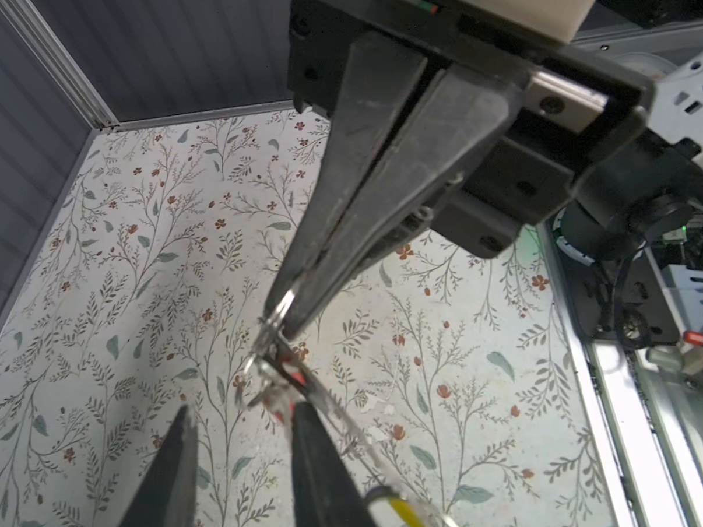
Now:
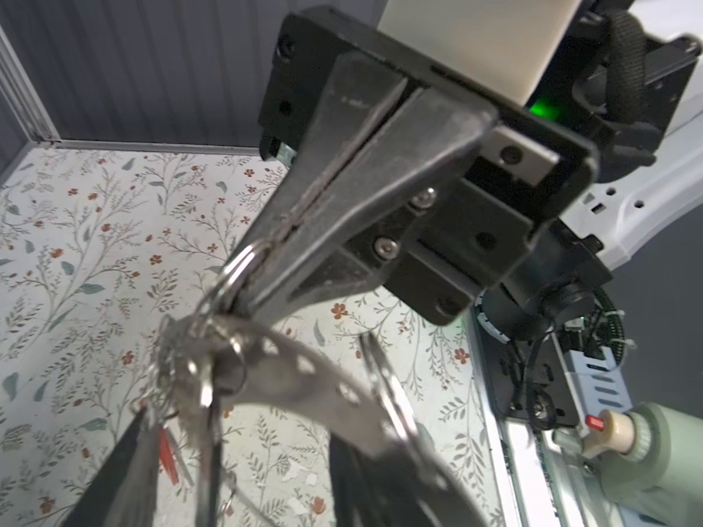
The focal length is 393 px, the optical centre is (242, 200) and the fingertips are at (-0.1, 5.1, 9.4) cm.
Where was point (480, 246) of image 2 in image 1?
[522, 192]
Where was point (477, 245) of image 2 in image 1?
[519, 191]
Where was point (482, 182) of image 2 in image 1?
[524, 133]
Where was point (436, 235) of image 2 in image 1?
[479, 185]
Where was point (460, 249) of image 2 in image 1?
[503, 196]
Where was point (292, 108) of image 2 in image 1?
[318, 74]
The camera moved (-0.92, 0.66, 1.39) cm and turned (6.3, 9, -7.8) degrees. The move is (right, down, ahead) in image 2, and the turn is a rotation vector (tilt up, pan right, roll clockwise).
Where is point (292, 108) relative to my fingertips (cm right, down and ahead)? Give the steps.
Same point in image 1: (318, 74)
Lens distortion: small
Without the rotation = (318, 74) rotated by (-6.3, -9, 7.8) degrees = (267, 129)
Parallax in x = 267 - 292 = -25 px
Pixels from centre = 267 - 242 = 25 px
Depth = (focal length × move right - pixels from centre × move ahead) / parallax = (393 × (-0.92) - 25 × 1.39) / (-25) = (-361.56 - 34.75) / (-25) = -396.31 / (-25) = 15.9 cm
Right of the camera ≈ 2.0 cm
Down from the camera ≈ -3.5 cm
Offset = (right, down, depth) - fingertips = (2.0, -3.5, 15.9) - (-0.1, 5.1, 9.4) = (2.1, -8.6, 6.5) cm
Between the fingers? no
